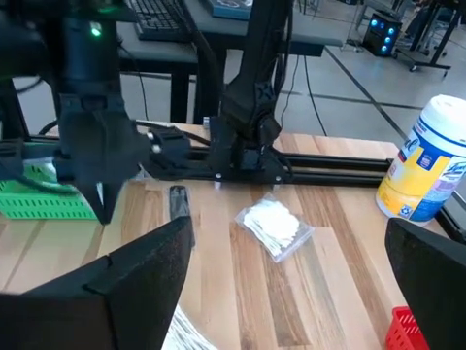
Prompt: From the camera's view, does putting your hand on the right side of the dark tube and pushing move the dark tube toward the white packet at <272, 227>?
Response: No

Prompt: A gripper heading camera-left to come level with the dark tube halts here. Which error is this, stopped short or overshot?
Response: Stopped short

Prompt: Suppose a robot drags the green basket at <29, 198> a little to the right. Relative to the image, is that toward the centre or away from the centre?
Response: Toward the centre

